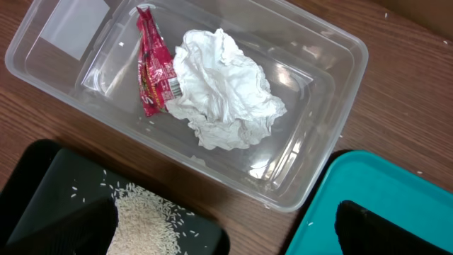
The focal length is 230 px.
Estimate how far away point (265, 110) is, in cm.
29.8
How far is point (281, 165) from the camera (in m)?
0.316
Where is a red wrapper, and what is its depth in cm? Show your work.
Pixel: (159, 85)
Opposite edges: (138, 63), (170, 54)
Size in pixels = √((170 - 138)² + (63 - 54)²) = 33 px
Physical size ≈ 4.2 cm
Distance = focal length · physical size / size in pixels = 230 · 4.2 / 33 = 29.3 cm
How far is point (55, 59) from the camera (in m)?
0.264
